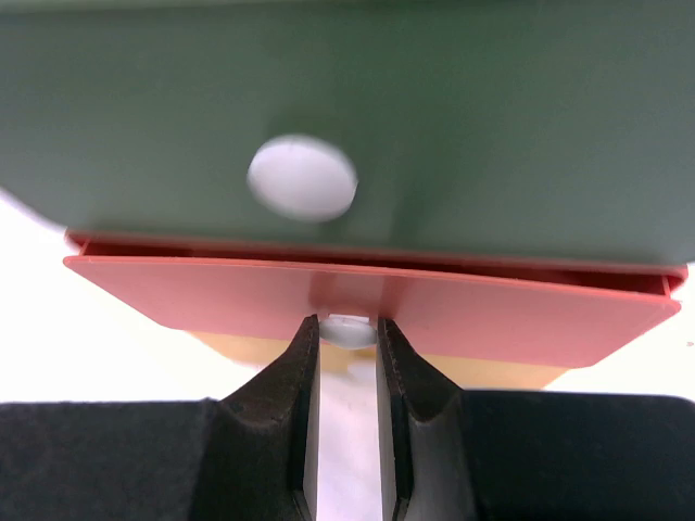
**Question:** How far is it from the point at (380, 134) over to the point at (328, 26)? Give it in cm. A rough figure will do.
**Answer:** Roughly 2 centimeters in a straight line.

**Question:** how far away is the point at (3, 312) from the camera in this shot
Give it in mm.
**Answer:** Roughly 298 millimeters from the viewpoint.

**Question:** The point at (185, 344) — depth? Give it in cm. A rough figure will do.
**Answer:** 27 centimeters from the camera.

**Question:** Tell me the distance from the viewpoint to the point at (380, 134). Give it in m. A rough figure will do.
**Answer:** About 0.08 meters from the camera.

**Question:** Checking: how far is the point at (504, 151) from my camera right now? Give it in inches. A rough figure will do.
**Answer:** The point at (504, 151) sits about 3 inches away.

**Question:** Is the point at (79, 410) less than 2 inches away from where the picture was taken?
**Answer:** Yes

